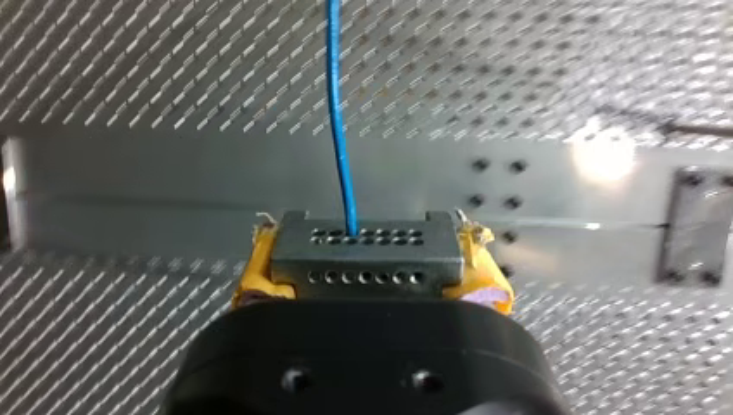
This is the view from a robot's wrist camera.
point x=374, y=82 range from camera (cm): 45.3
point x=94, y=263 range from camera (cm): 51.2
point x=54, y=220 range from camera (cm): 50.6
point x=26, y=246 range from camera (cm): 51.4
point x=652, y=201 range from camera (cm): 45.0
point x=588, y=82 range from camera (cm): 43.5
